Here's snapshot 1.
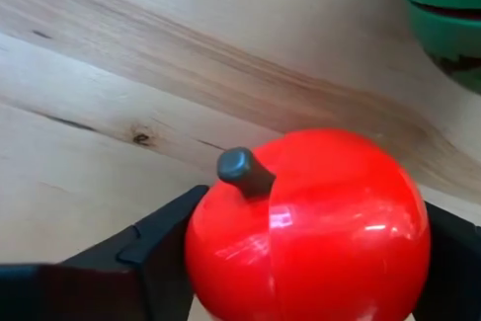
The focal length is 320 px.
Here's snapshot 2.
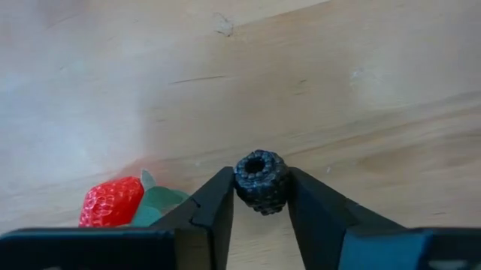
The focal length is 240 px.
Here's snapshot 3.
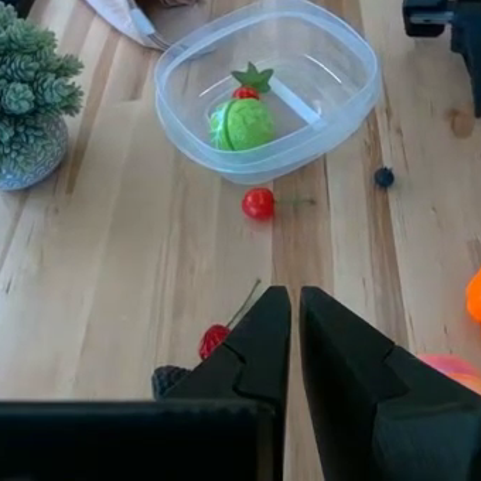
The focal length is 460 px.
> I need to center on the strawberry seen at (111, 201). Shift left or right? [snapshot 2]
left
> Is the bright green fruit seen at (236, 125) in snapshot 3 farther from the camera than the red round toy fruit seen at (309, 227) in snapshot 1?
yes
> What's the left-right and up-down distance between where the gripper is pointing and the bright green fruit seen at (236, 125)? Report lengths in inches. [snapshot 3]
1.1 in left / 0.4 in up
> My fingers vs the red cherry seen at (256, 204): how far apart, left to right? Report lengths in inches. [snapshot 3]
0.5 in left
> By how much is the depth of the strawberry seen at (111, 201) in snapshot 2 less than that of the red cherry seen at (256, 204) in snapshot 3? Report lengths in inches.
9.8 in
